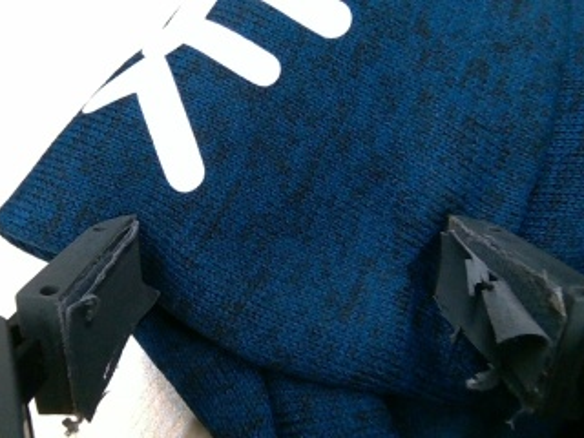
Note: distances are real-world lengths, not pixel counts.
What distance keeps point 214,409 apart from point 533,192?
0.317ft

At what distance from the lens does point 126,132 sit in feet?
0.362

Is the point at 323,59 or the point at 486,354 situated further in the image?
the point at 323,59

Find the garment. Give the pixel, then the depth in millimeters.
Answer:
[342,210], 105 millimeters

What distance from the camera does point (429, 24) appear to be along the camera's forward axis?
0.465ft

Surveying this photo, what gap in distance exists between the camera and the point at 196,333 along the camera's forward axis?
0.313ft

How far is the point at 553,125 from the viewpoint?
13.3 cm

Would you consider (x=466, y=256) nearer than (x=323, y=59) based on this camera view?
Yes

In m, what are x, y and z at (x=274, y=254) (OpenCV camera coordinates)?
(-0.005, 0.009, 0.099)

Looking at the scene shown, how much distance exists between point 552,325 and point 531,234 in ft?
0.136

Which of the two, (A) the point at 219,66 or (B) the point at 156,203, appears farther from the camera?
(A) the point at 219,66

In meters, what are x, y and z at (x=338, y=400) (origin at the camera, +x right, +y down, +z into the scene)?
(0.010, 0.041, 0.091)

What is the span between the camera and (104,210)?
9.6cm

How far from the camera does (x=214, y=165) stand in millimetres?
102

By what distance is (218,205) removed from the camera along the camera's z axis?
98mm

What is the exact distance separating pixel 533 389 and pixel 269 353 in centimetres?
5.0

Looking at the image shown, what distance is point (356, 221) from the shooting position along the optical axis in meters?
0.104

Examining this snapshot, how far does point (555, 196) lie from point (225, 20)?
111 millimetres
